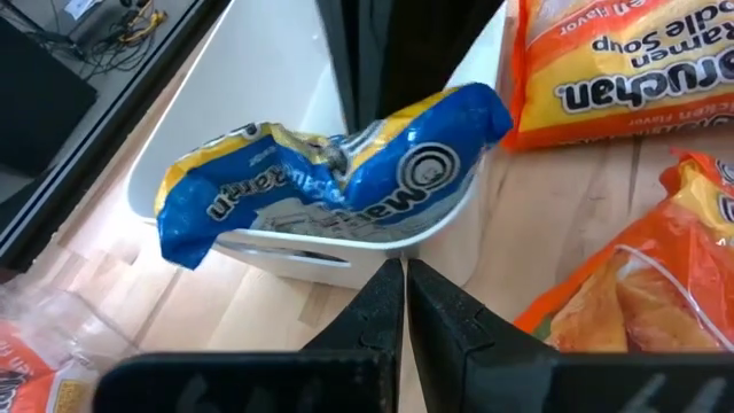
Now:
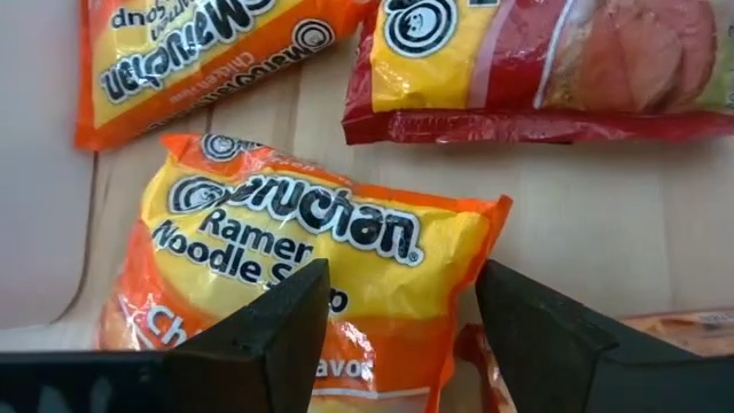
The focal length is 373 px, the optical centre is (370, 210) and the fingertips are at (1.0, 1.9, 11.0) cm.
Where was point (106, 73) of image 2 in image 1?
[569, 86]
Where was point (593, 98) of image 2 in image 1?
out of view
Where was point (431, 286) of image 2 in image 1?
out of view
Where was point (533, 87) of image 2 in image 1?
out of view
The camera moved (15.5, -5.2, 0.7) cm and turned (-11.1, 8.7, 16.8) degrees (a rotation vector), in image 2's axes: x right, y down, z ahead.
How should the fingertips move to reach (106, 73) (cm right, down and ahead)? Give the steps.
Same point in image 1: (569, 86)
Lens distortion: small
Corrected for the turn = (569, 86) rotated by (11.1, -8.7, -16.8) degrees = (462, -37)
Disparity in x = 462 - 106 = 356 px
Pixels from centre = 462 - 370 = 92 px
Depth = (focal length * move right - pixels from centre * move ahead) / disparity = (373 * 15.5 - 92 * 0.7) / 356 = (5781.5 - 64.4) / 356 = 5717.1 / 356 = 16.1 cm
Right of the camera: about -11.6 cm
Down from the camera: about -6.0 cm
From the fingertips = (right, down, depth) - fingertips = (-11.6, -6.0, 16.1) - (1.0, 1.9, 11.0) = (-12.6, -7.9, 5.1) cm
Is that point where the fingertips would close? no
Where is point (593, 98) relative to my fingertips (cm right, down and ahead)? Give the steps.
Same point in image 1: out of view, so can't triangulate
Depth by eye: about 10.6 cm
Right of the camera = (x - centre x) * depth / focal length = (593 - 370) * 10.6 / 373 = 6.3 cm
Down from the camera = (y - centre y) * depth / focal length = (98 - 210) * 10.6 / 373 = -3.2 cm
From the fingertips = (right, down, depth) - fingertips = (6.3, -3.2, 10.6) - (1.0, 1.9, 11.0) = (5.3, -5.1, -0.4) cm
Is that point where the fingertips would close? no
